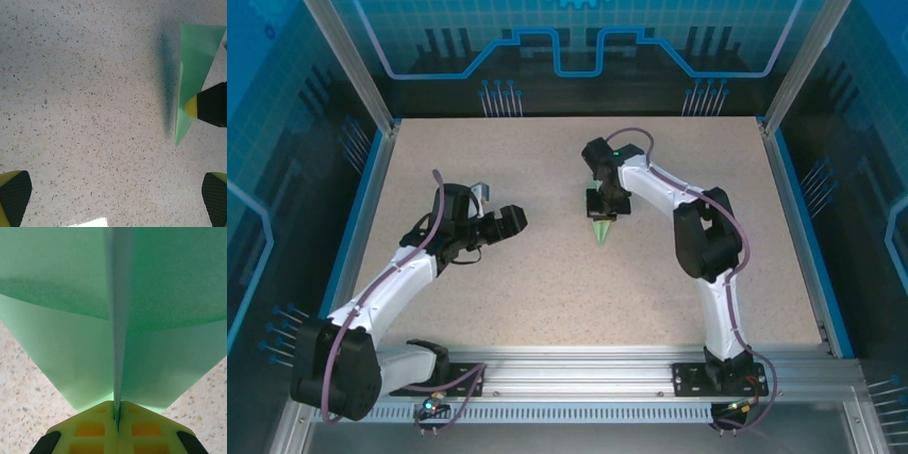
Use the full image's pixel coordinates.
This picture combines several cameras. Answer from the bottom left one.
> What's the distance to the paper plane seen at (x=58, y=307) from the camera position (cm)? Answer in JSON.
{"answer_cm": 10.3}
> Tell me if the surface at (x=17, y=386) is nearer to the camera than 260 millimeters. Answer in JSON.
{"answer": true}
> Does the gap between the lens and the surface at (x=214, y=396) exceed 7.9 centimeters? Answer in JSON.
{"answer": true}
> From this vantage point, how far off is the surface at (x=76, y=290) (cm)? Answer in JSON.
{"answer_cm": 10.1}
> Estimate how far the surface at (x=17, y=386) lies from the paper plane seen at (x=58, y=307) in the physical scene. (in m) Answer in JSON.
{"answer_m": 0.085}
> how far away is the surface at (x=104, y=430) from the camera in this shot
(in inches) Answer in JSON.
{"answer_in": 2.6}
